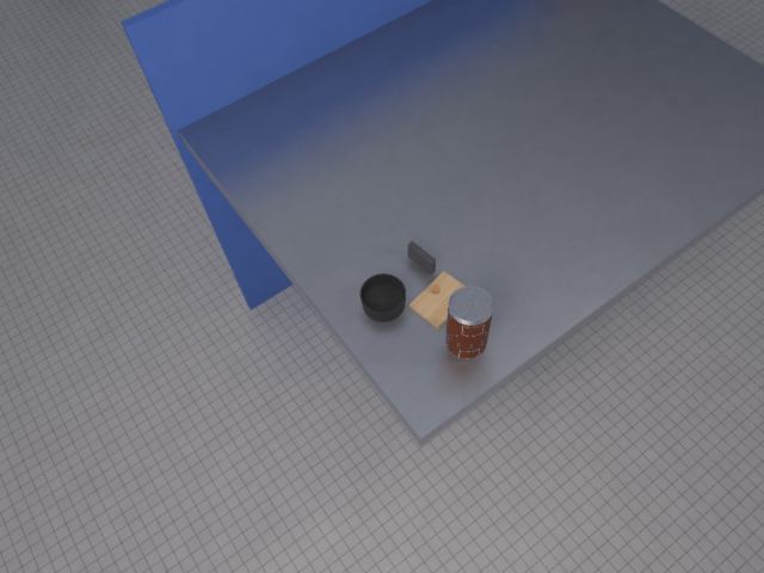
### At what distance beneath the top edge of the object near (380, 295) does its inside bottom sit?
2.8 centimetres

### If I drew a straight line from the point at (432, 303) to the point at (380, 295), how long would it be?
9.0 centimetres

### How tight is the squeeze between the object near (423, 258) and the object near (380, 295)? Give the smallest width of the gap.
5.7 centimetres

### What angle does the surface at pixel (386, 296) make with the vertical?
90 deg

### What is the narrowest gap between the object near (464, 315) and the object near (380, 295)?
8.2 centimetres

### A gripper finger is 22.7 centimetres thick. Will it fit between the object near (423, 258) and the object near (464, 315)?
No

